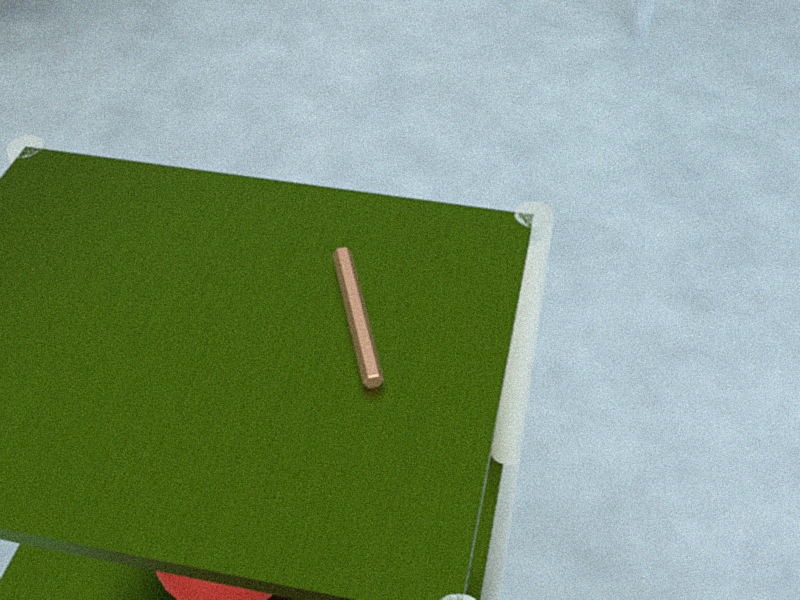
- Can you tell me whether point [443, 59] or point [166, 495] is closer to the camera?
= point [166, 495]
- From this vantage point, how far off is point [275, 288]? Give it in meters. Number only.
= 0.46
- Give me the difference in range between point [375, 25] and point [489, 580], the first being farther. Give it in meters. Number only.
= 0.70
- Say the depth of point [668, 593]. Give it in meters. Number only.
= 0.81
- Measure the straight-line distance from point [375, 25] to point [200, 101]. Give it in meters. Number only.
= 0.30
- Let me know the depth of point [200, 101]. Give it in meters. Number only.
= 1.32
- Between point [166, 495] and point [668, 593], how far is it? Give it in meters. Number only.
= 0.56
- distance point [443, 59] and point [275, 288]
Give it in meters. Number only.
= 0.99
